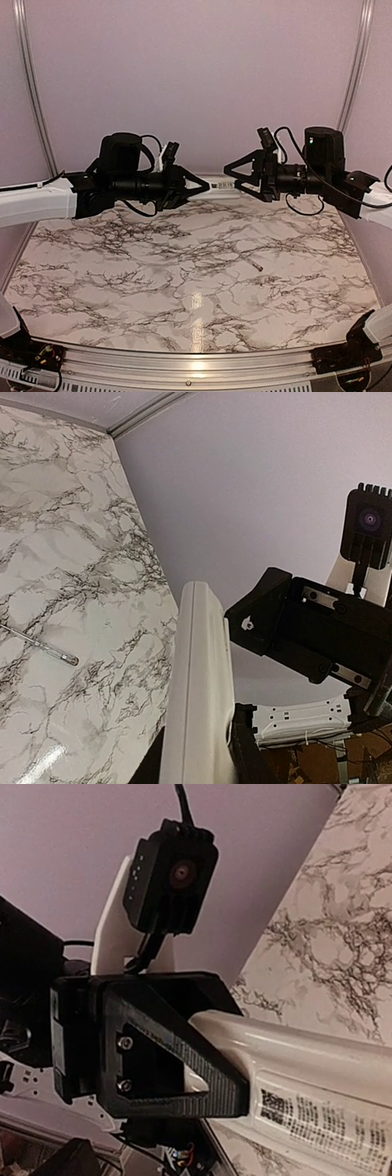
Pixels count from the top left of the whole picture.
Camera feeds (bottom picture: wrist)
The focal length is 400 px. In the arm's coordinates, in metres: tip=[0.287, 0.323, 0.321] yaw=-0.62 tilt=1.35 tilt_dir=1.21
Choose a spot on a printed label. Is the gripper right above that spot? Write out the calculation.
Printed label: at (325, 1122)
Where the gripper would land: (335, 1173)
Offset right in the picture ≈ 0.005 m (measured parallel to the ground, though from here the point appears left of the landing spot)
Offset up in the picture ≈ 0.014 m
Picture right, in the arm's axes = (cos(yaw), sin(yaw)) = (cos(-0.62), sin(-0.62)) = (0.814, -0.581)
Picture up, in the arm's axes = (-sin(yaw), cos(yaw)) = (0.581, 0.814)
Move = offset right * picture right + offset up * picture up = 0.005 * (0.814, -0.581) + 0.014 * (0.581, 0.814) = (0.012, 0.008) m
New position = tip + move = (0.287, 0.323) + (0.012, 0.008) = (0.299, 0.331) m
Distance to move = sqrt(0.012^2 + 0.008^2) = 0.014 m
Lined up (within 0.02 m)? 0.014 < 0.02, so yes
